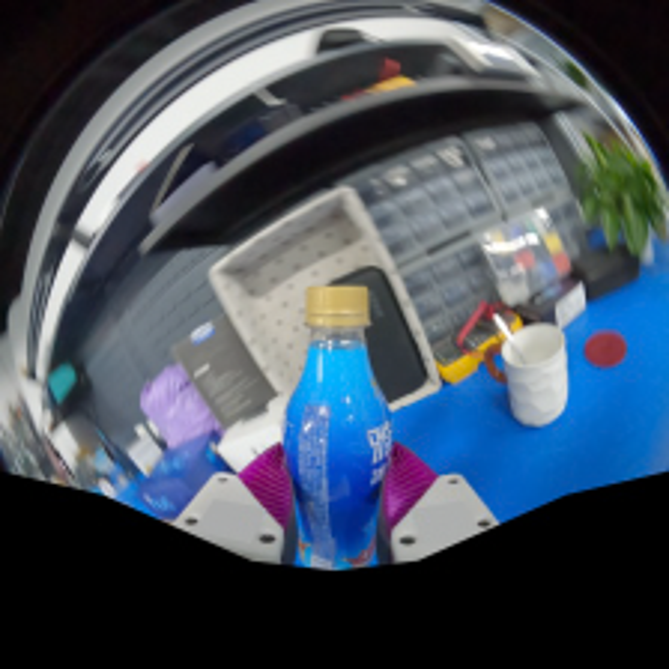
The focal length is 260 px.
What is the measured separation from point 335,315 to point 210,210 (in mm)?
394

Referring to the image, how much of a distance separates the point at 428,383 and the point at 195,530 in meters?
0.401

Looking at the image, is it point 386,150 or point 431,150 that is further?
point 386,150

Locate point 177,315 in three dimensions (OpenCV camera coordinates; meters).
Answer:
(-0.467, -0.053, 0.667)

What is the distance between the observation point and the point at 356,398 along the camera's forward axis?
0.098 meters

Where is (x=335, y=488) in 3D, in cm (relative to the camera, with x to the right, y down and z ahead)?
(0.0, 6.6, 9.7)

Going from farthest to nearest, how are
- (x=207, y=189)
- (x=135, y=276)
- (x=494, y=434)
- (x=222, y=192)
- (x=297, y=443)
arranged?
1. (x=135, y=276)
2. (x=222, y=192)
3. (x=207, y=189)
4. (x=494, y=434)
5. (x=297, y=443)

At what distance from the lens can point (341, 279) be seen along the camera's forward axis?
1.205ft

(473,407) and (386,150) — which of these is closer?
(473,407)

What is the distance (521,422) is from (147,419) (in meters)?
1.193

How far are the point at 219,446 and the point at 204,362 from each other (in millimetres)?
153

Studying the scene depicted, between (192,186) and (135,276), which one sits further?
(135,276)

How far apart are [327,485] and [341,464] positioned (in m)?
0.013

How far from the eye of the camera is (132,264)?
0.625m

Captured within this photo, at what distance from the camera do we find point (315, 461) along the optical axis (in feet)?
0.311

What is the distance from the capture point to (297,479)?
10.0cm

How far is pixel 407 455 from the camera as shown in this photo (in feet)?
0.381

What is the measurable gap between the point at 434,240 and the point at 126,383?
1.147 meters

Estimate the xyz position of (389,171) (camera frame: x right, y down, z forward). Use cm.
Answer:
(9.4, -28.3, 38.7)

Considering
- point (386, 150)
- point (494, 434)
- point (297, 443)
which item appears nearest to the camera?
point (297, 443)

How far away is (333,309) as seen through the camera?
0.099 meters

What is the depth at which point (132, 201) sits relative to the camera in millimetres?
407

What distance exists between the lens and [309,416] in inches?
3.80
